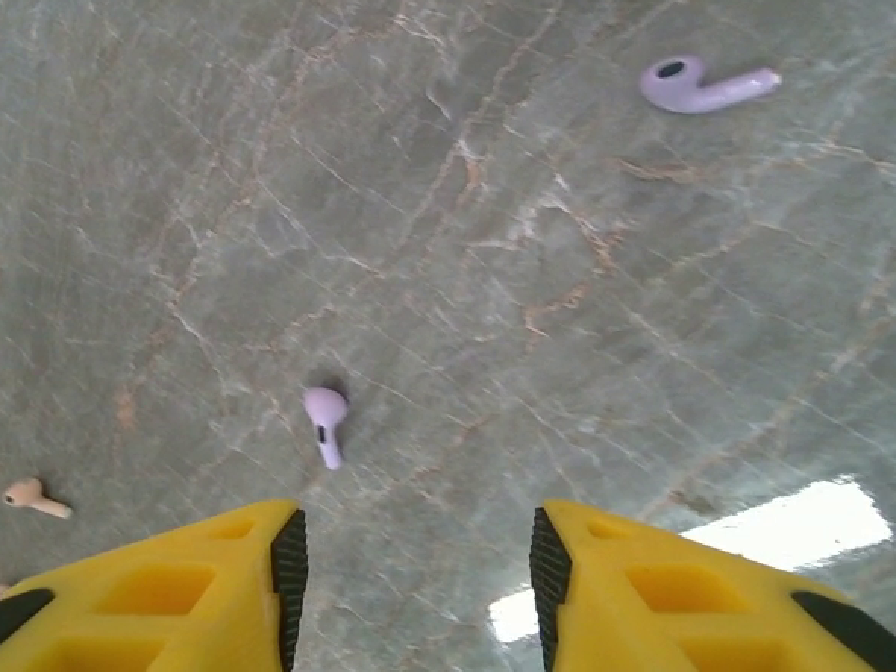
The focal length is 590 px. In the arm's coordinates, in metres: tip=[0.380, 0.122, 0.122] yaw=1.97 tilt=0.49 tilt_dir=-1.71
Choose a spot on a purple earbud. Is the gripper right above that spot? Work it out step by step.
Purple earbud: at (325, 420)
Spot straight below the gripper: (558, 352)
Offset right in the image ≈ -0.078 m
Offset up in the image ≈ -0.030 m
Image right, in the arm's axes = (cos(yaw), sin(yaw)) = (cos(1.97), sin(1.97)) = (-0.389, 0.921)
Image up, in the arm's axes = (-sin(yaw), cos(yaw)) = (-0.921, -0.389)
Move = offset right × image right + offset up × image up = -0.078 × (-0.389, 0.921) + (-0.030) × (-0.921, -0.389) = (0.058, -0.060) m
Target = tip + move = (0.380, 0.122) + (0.058, -0.060) = (0.438, 0.062) m
Distance to move = √(0.058² + (-0.060)²) = 0.083 m
Lined up (within 0.02 m)? 0.083 ≥ 0.02, so no
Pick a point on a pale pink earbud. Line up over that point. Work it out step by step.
Pale pink earbud: at (35, 499)
Spot straight below the gripper: (558, 352)
Offset right in the image ≈ -0.255 m
Offset up in the image ≈ -0.105 m
Image right, in the arm's axes = (cos(yaw), sin(yaw)) = (cos(1.97), sin(1.97)) = (-0.389, 0.921)
Image up, in the arm's axes = (-sin(yaw), cos(yaw)) = (-0.921, -0.389)
Move = offset right × image right + offset up × image up = -0.255 × (-0.389, 0.921) + (-0.105) × (-0.921, -0.389) = (0.196, -0.194) m
Target = tip + move = (0.380, 0.122) + (0.196, -0.194) = (0.576, -0.072) m
Distance to move = √(0.196² + (-0.194)²) = 0.276 m
Lined up before moving (within 0.02 m)? 0.276 ≥ 0.02, so no
